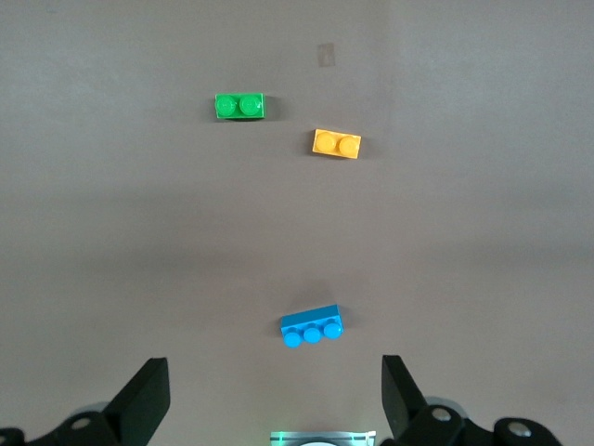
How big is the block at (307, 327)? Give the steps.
True size ≈ 9.4 cm
Opposite edges: (282, 333), (341, 320)
Size in pixels = √((341 − 282)² + (333 − 320)²) = 60 px
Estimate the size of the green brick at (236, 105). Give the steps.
True size ≈ 6.3 cm
Opposite edges: (215, 105), (264, 105)
Size in pixels = 264 − 215 = 49 px
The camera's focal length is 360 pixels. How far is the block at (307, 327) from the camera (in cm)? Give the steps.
Depth = focal length × true size / size in pixels = 360 × 9.4 / 60 = 56.4 cm
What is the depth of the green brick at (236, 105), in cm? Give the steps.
Depth = focal length × true size / size in pixels = 360 × 6.3 / 49 = 46.3 cm
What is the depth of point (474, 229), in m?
0.56
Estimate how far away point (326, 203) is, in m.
0.55
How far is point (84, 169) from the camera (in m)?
0.53
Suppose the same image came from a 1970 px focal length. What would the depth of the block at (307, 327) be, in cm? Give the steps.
Depth = focal length × true size / size in pixels = 1970 × 9.4 / 60 = 308.6 cm
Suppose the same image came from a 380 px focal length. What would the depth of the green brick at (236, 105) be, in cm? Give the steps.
Depth = focal length × true size / size in pixels = 380 × 6.3 / 49 = 48.9 cm
